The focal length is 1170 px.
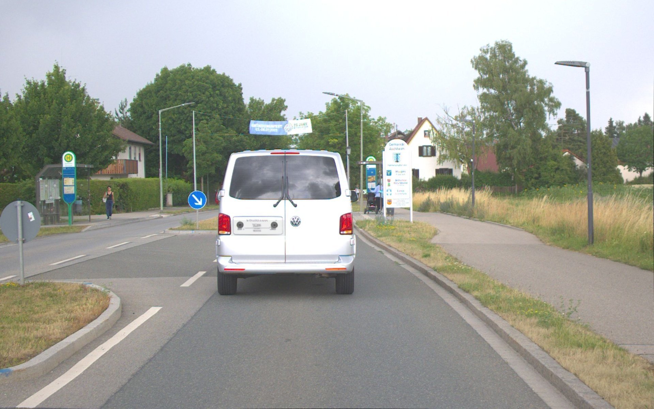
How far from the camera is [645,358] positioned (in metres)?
9.87

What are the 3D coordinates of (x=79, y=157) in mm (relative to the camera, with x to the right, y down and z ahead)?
(-9759, -1701, 46421)

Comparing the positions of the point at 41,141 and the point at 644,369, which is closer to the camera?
the point at 644,369

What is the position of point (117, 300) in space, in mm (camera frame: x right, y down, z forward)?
(-2515, 1203, 14179)

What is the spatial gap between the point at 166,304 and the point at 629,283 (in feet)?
23.8

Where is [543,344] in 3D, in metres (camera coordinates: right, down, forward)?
(1.95, 1.28, 10.38)

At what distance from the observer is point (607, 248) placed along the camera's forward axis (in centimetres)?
2465

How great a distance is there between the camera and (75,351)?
1017 cm

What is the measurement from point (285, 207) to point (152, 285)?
3.66 meters

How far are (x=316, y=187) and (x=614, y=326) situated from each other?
4372 mm

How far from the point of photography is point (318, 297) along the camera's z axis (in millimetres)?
15754

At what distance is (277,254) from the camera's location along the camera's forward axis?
14.8 meters

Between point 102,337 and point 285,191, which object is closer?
point 102,337

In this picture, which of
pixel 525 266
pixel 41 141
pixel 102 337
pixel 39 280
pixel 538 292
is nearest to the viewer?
pixel 102 337

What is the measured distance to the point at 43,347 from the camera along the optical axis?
10.3 m

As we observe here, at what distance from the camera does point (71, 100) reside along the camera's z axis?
53637mm

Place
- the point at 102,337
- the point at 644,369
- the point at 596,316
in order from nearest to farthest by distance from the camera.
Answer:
the point at 644,369 < the point at 102,337 < the point at 596,316

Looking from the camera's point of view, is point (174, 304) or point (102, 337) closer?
point (102, 337)

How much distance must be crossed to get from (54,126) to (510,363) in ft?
147

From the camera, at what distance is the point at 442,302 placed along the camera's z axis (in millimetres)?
14955

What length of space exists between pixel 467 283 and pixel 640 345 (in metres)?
5.82

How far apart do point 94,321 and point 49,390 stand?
349 cm

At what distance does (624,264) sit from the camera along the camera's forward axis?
21761 millimetres
